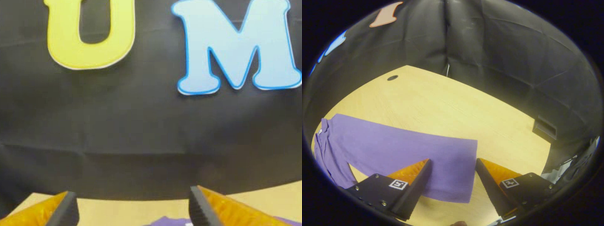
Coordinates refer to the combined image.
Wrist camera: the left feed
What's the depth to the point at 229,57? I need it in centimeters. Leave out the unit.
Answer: 64.2
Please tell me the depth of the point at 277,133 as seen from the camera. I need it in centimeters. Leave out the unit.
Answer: 66.4
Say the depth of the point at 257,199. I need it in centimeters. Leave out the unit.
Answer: 65.4
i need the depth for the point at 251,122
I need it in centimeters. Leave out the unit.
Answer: 66.1
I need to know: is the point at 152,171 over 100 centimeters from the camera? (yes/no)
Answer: No
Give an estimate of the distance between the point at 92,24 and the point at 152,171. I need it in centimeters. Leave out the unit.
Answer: 55.7
